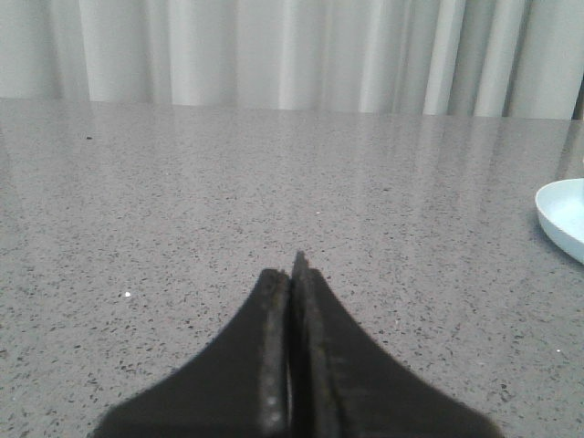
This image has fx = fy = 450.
(1) Tell me the distance from the camera to the spot at <110, 204>. No need to be exact. Use a full sentence.
Solution: Measured from the camera, the spot at <110, 204> is 37 centimetres away.
(2) In this picture, how far from the camera is the spot at <401, 257>? No need to be exact. Use a full sentence.
Solution: The photo places the spot at <401, 257> at a depth of 31 centimetres.
(3) In terms of distance from the camera, does the spot at <389, 246> exceed the spot at <183, 32>?
Solution: nope
(4) From the camera's point of view, which is nearer: the spot at <521, 48> or the spot at <215, 204>? Use a full sentence.
Solution: The nearer to the camera, of the spot at <521, 48> and the spot at <215, 204>, is the spot at <215, 204>.
(5) how far away is the spot at <184, 272> from the camera in this shot
No need to be exact. Use a full sentence.
Solution: The camera sees the spot at <184, 272> at a depth of 28 centimetres.
(6) How far do you reckon the spot at <184, 272> is from the spot at <521, 48>? No need to be exact. Use a full sentence.
Solution: From the spot at <184, 272> to the spot at <521, 48> it is 67 centimetres.
